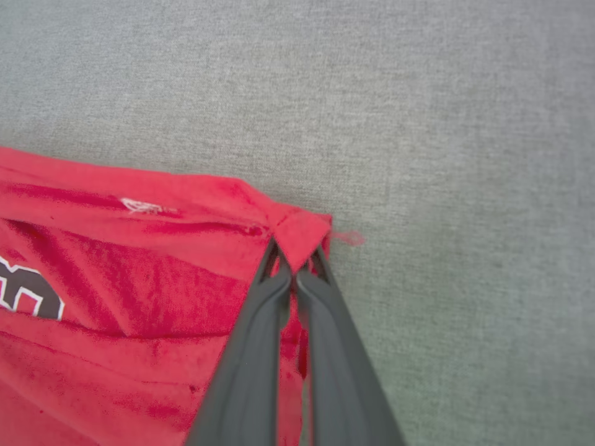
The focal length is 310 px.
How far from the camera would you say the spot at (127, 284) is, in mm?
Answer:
Its depth is about 150 mm.
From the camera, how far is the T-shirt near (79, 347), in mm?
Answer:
Close to 145 mm.
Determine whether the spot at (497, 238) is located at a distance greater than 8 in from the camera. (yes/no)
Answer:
no
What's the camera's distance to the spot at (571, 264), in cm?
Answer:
It's about 11.8 cm away.
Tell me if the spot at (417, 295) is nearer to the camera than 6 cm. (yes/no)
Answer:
no
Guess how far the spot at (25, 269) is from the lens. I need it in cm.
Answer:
That's 16.5 cm.
